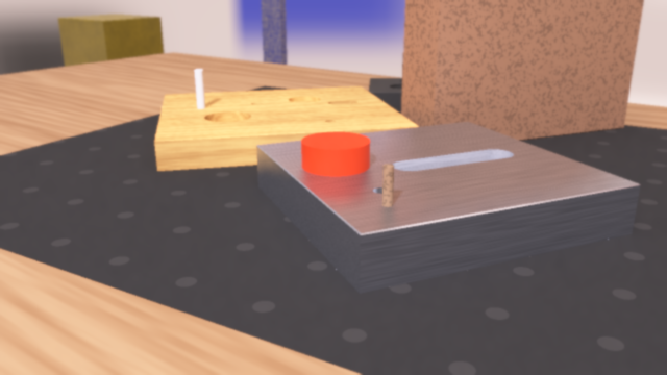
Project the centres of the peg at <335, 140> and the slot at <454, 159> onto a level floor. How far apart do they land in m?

0.062 m.

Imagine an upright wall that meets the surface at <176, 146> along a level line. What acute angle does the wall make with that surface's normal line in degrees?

90 degrees.

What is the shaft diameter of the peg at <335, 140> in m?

0.034 m.

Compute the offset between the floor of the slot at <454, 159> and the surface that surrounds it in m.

0.003 m.

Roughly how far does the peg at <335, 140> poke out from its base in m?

0.013 m.

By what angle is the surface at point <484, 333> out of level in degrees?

0 degrees.

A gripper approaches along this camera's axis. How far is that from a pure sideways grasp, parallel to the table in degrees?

20 degrees.

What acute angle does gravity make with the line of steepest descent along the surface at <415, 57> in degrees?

0 degrees.

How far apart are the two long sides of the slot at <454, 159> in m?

0.017 m.

